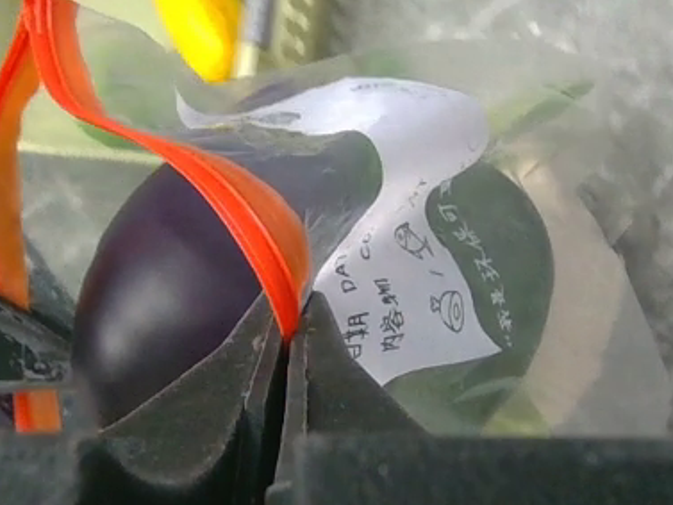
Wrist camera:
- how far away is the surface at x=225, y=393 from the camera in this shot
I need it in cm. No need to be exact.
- It's about 9 cm away.
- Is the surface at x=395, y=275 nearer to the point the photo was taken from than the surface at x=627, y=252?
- yes
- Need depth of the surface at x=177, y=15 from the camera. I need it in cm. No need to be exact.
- Maybe 46 cm.
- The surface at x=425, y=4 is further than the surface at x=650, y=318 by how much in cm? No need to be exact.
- By about 6 cm.
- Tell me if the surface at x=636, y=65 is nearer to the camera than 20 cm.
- no
